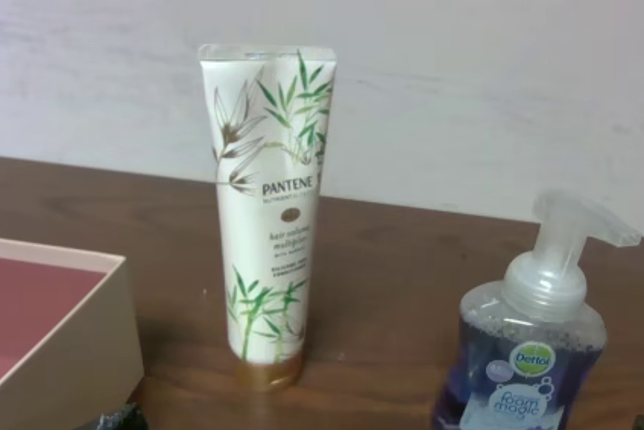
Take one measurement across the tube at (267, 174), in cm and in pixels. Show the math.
Actual size ≈ 20.7 cm
Opposite edges: (267, 47), (267, 389)
Size in the image = 389 - 47 = 342 px
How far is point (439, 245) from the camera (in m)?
0.54
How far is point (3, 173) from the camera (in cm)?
55.4
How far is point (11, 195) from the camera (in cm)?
51.5
